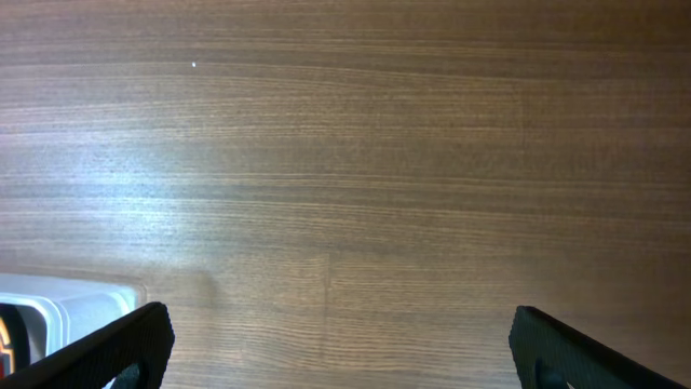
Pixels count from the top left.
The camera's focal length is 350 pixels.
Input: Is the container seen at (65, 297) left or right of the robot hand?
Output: left
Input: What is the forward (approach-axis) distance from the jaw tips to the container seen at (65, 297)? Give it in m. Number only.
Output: 0.186
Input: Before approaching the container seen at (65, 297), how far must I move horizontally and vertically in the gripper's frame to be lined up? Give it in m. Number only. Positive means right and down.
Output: -0.266, 0.157
